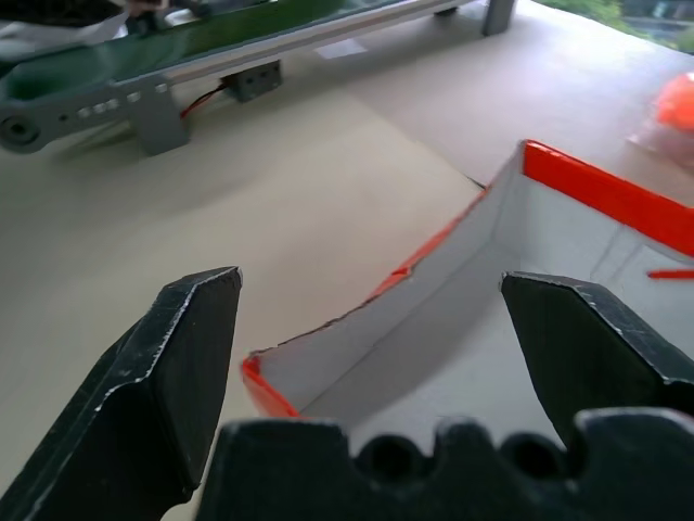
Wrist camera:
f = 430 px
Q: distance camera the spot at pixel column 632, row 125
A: 411 millimetres
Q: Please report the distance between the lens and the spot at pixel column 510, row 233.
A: 289 millimetres
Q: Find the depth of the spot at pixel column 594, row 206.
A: 237 millimetres
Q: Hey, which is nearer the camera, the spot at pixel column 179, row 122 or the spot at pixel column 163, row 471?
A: The spot at pixel column 163, row 471
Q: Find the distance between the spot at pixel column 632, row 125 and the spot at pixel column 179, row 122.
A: 428 millimetres
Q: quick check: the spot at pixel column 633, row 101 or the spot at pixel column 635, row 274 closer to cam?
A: The spot at pixel column 635, row 274
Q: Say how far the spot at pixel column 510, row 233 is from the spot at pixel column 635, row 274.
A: 76 millimetres
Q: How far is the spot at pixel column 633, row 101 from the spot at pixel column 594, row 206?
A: 295 millimetres
